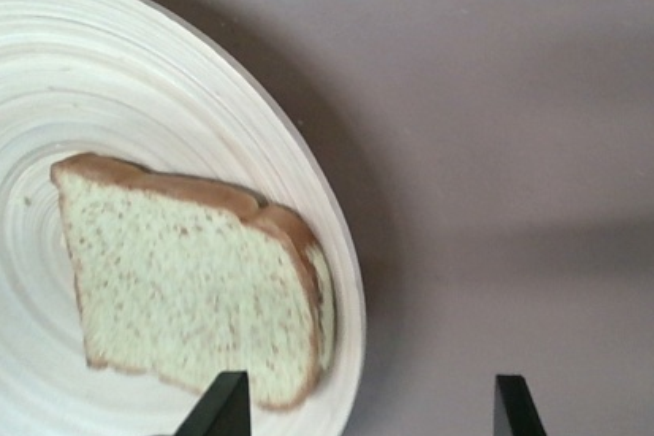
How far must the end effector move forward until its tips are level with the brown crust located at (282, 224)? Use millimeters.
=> approx. 98 millimeters
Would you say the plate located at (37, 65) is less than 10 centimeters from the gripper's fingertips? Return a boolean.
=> false
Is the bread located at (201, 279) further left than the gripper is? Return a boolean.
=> true
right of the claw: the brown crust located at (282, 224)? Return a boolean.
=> false
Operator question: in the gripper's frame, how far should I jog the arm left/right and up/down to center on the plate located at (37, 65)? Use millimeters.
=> left by 162 millimeters / up by 98 millimeters
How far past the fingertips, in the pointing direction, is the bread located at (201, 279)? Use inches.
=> approx. 4.6 inches
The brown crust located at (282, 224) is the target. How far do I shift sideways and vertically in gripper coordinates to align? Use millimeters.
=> left by 44 millimeters / up by 29 millimeters
